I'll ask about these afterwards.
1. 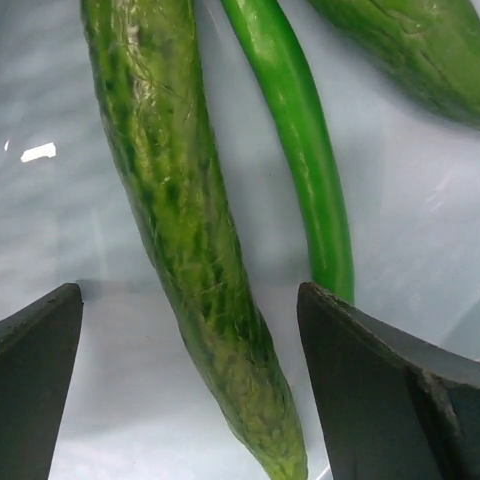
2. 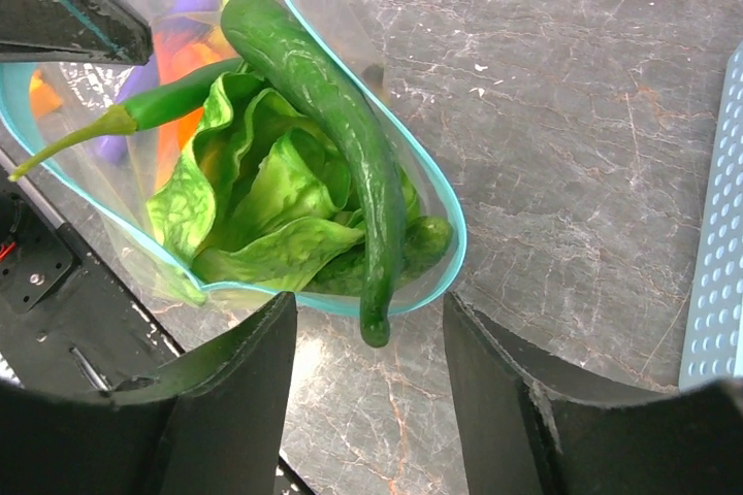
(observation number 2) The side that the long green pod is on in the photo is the left.
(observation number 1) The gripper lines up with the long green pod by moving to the right.
